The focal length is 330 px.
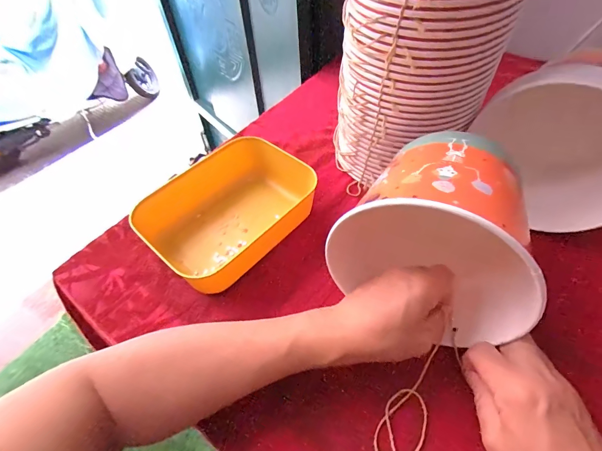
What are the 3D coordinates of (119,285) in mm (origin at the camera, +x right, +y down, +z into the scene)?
(-203, 68, 371)

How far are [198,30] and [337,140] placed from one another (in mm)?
812

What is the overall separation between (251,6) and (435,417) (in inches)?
31.52

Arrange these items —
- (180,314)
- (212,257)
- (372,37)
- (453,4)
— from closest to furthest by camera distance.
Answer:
1. (453,4)
2. (372,37)
3. (180,314)
4. (212,257)

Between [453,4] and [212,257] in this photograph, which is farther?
[212,257]

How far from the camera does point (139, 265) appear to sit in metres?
0.387

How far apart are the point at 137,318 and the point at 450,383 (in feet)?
1.021

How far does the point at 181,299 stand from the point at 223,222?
11.1 cm

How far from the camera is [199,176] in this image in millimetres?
415

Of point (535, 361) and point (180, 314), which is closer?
point (535, 361)

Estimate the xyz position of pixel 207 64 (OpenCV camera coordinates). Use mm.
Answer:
(-313, -542, 1113)

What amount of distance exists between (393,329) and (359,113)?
0.241 metres

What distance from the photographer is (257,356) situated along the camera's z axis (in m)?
0.261

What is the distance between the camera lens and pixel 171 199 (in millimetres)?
398

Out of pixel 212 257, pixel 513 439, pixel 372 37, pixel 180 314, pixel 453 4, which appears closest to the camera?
pixel 513 439

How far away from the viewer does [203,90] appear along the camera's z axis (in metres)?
1.207

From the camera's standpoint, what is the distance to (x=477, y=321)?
303 mm

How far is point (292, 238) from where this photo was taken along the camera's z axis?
0.395 meters

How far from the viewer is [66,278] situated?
1.281 ft

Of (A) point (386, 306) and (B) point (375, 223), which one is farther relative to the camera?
(B) point (375, 223)

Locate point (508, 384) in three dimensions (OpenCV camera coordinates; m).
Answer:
(0.149, 0.114, 0.238)

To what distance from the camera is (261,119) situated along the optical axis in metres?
0.568
